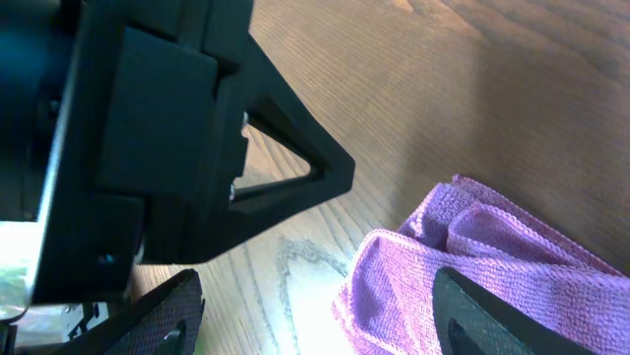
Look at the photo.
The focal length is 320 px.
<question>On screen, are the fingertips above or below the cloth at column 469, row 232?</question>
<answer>below</answer>
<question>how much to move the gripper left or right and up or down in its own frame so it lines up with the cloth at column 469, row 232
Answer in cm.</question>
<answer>right 8.1 cm; down 2.4 cm</answer>
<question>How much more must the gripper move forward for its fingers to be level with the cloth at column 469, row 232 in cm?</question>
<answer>6.7 cm</answer>
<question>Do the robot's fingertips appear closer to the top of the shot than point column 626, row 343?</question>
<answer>yes</answer>
